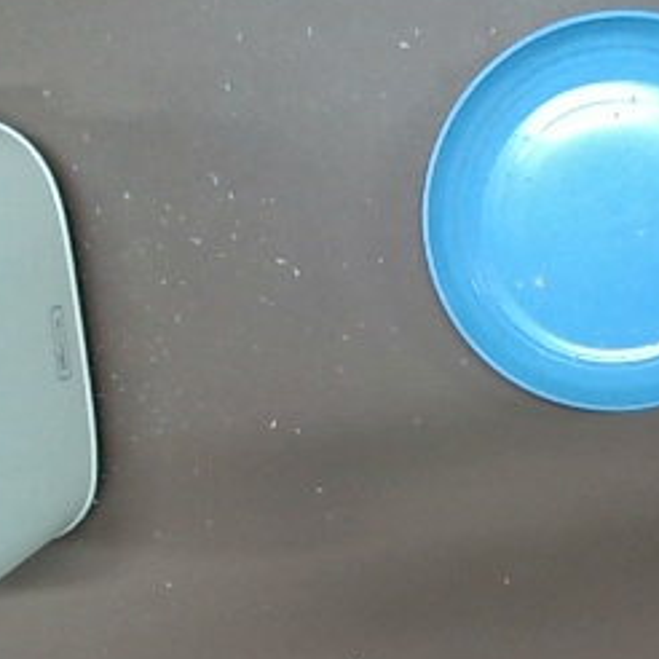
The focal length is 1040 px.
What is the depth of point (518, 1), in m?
0.522
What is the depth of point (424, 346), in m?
0.568
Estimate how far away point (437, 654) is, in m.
0.616
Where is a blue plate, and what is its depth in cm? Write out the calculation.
Pixel: (622, 180)
Edges: (620, 14), (620, 408)
Apparent size = 408 - 14 = 394 px
True size: about 19.7 cm
Distance = focal length * true size / apparent size = 1040 * 19.7 / 394 = 52.0 cm
